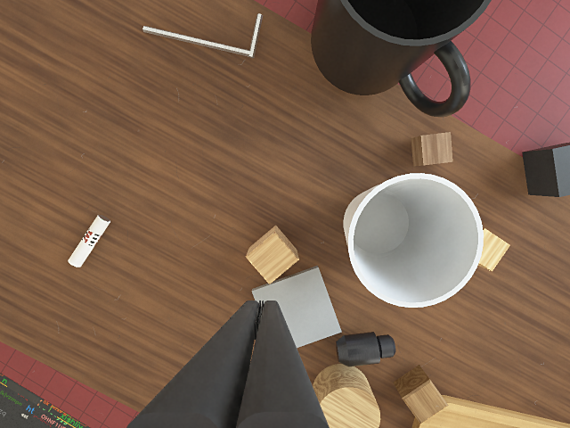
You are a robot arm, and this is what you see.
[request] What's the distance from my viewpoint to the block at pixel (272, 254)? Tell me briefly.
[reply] Estimated at 27.3 cm.
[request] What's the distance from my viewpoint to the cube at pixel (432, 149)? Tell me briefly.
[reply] Estimated at 28.4 cm.
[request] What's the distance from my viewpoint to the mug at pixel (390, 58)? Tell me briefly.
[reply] Estimated at 20.9 cm.
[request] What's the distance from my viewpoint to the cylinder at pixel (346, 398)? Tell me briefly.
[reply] Estimated at 28.7 cm.
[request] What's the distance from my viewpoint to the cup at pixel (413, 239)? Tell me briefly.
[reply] Estimated at 29.5 cm.
